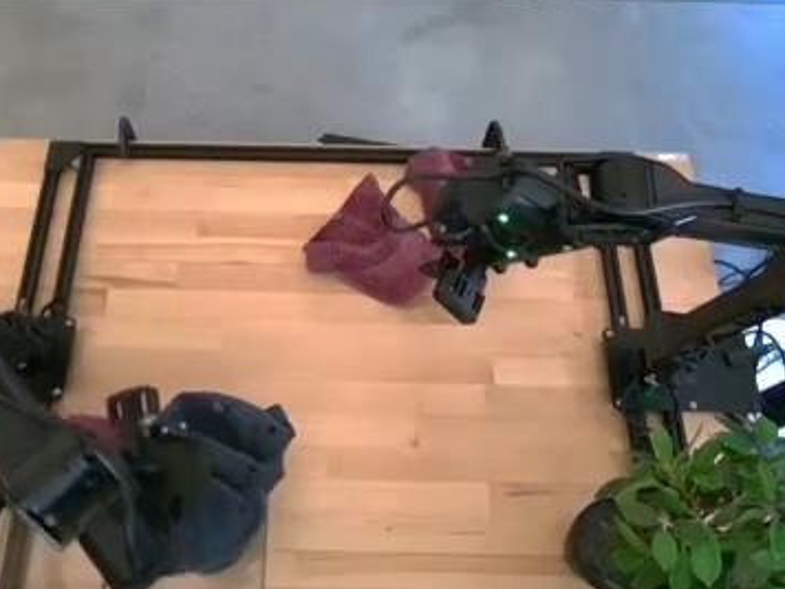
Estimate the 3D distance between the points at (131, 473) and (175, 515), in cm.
9.2
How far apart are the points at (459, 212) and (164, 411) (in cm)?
36.5
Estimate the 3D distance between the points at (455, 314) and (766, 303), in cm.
34.2
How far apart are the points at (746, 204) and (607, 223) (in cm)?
13.5
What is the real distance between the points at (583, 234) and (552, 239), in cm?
5.1
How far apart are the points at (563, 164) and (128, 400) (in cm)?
48.7
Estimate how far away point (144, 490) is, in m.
0.659
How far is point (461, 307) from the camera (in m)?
0.710
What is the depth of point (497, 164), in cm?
63.2
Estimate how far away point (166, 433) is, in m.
0.672
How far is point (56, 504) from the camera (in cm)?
54.8
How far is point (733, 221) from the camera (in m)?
0.617
